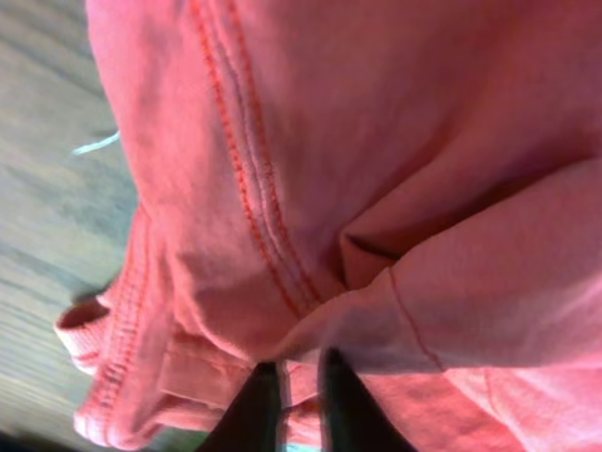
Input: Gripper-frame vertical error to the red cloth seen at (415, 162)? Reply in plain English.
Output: In end-effector coordinates, the vertical delta from the gripper's pointing axis to the red cloth seen at (415, 162) is 4.3 centimeters up.
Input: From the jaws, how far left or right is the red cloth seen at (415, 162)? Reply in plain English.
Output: Measured sideways from the fingers, the position of the red cloth seen at (415, 162) is 2.8 centimeters to the right.
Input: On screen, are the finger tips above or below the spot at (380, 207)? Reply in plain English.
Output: In the image, the finger tips are below the spot at (380, 207).
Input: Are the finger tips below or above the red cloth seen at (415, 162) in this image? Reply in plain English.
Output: The finger tips appear below the red cloth seen at (415, 162) in the image.
